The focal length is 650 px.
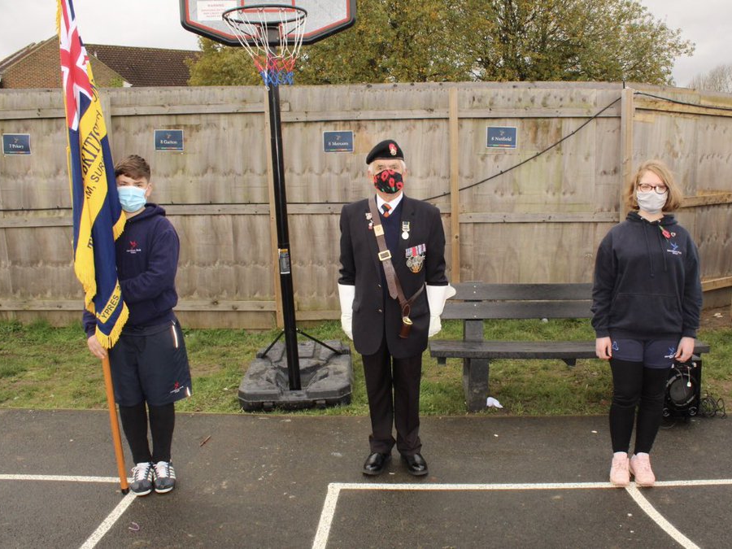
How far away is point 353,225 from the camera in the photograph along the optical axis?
418cm

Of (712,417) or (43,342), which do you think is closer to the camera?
(712,417)

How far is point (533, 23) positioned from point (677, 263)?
70.5 feet

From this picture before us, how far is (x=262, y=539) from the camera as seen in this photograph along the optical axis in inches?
144

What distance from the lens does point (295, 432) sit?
5103mm

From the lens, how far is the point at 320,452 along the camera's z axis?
4743 millimetres

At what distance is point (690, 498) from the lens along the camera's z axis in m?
3.93

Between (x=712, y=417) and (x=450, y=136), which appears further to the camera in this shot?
(x=450, y=136)

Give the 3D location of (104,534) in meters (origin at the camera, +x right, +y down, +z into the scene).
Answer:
(-1.47, 1.47, 3.77)

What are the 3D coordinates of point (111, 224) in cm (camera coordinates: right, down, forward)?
(-147, -29, 388)

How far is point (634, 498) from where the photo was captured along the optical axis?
155 inches

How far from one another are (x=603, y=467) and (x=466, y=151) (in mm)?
4309

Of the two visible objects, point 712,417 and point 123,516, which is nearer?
point 123,516

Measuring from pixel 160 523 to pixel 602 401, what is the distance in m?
3.67

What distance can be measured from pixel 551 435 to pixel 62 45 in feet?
13.8

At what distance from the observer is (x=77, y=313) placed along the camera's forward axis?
8378mm

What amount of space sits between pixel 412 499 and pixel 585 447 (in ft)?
4.86

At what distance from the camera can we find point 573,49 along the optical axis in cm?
2336

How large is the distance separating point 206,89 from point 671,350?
233 inches

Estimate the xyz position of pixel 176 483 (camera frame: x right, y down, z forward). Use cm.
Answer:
(-124, 137, 436)

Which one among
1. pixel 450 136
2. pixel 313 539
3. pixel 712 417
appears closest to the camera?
pixel 313 539

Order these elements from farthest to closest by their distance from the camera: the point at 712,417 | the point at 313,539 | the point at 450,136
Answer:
1. the point at 450,136
2. the point at 712,417
3. the point at 313,539

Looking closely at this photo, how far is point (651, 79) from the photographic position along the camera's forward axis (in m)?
25.3
